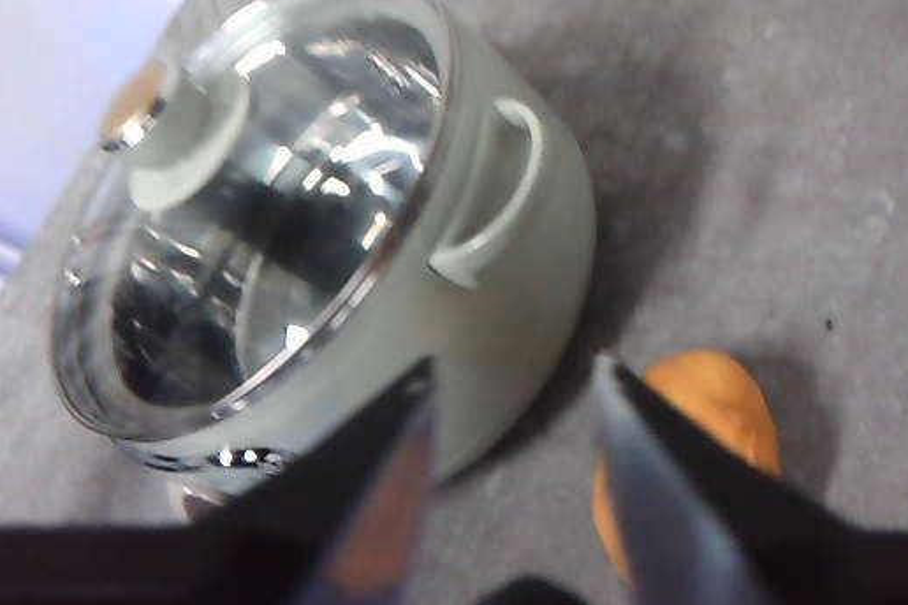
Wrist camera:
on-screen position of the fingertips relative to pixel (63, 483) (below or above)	above
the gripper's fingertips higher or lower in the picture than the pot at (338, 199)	lower
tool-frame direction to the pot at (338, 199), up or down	down
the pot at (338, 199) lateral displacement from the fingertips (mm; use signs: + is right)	-103
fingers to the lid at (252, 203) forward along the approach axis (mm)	312
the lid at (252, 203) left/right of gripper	left
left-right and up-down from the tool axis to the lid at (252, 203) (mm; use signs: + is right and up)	(-151, -81)
